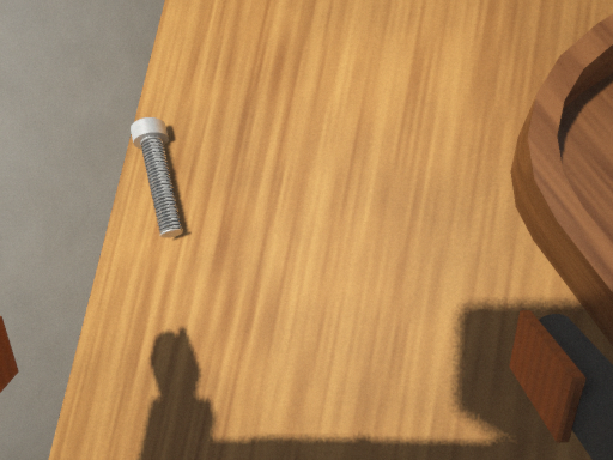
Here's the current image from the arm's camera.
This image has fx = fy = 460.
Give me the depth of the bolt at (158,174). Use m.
approx. 0.161 metres
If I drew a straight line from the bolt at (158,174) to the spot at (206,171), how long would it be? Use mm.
approx. 17 millimetres
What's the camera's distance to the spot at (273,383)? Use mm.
approx. 147 millimetres
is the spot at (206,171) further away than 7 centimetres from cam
yes
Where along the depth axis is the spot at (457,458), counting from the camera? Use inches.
approx. 5.1 inches
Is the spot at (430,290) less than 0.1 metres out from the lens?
no
